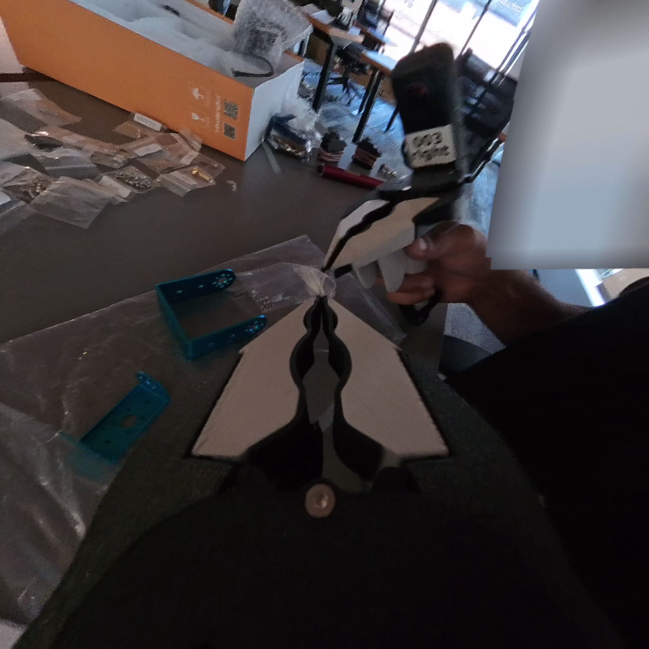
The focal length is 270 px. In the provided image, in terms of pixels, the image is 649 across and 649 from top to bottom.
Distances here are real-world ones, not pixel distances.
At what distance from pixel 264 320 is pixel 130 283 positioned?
110 mm

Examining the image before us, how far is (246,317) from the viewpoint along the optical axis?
0.237m

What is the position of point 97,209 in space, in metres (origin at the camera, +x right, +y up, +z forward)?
(-0.206, 0.105, 0.247)

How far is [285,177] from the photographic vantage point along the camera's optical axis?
406 millimetres

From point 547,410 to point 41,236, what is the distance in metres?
0.413

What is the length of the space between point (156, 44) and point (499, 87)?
2073 mm

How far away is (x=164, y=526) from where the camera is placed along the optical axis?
0.048 meters

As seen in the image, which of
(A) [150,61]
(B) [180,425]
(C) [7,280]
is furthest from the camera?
(A) [150,61]

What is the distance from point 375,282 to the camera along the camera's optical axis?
0.328 m

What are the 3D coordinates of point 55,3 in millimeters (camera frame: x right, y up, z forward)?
(-288, 344, 292)

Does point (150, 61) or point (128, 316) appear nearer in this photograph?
point (128, 316)

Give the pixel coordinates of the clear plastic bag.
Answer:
(288, 277)

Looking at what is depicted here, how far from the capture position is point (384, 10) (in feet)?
10.898

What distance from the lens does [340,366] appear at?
0.347ft

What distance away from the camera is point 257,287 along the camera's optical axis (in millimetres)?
262

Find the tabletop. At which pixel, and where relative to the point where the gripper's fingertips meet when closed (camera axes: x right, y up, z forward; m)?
[140,224], offset (-0.173, 0.079, 0.103)

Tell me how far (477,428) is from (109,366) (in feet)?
0.688

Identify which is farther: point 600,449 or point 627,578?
point 600,449

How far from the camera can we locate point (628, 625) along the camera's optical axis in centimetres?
12.1
